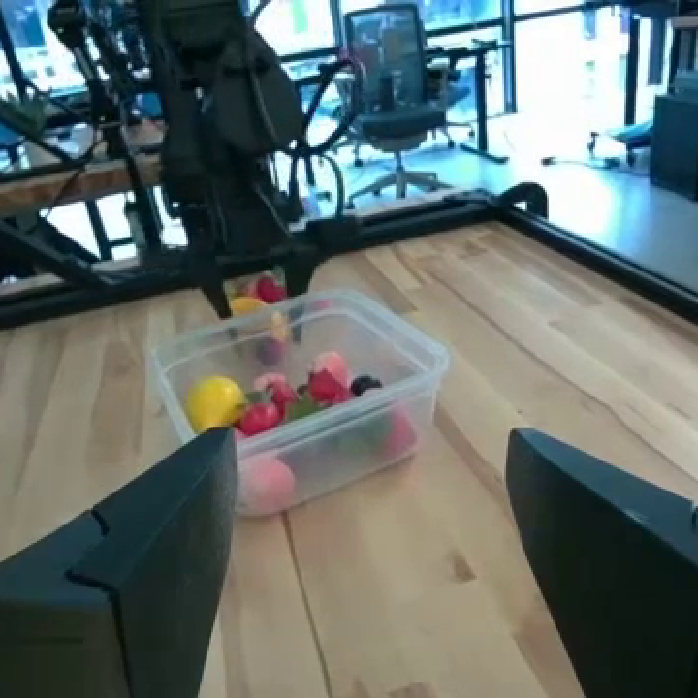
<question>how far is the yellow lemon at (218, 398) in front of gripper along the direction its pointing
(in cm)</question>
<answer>29.3 centimeters</answer>
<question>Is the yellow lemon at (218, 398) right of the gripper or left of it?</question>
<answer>left</answer>
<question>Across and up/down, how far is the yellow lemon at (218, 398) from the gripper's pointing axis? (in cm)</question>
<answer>left: 8.6 centimeters; down: 12.5 centimeters</answer>
